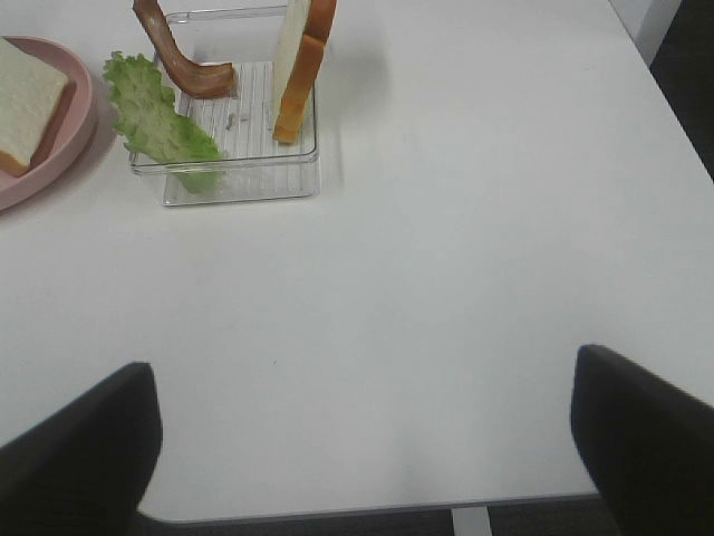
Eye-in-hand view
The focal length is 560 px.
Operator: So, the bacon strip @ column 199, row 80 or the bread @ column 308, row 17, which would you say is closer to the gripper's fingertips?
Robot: bread
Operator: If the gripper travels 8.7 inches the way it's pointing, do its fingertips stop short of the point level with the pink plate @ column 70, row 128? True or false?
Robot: True.
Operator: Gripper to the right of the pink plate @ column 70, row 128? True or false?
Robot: True.
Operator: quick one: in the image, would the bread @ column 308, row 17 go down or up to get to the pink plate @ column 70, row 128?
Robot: down
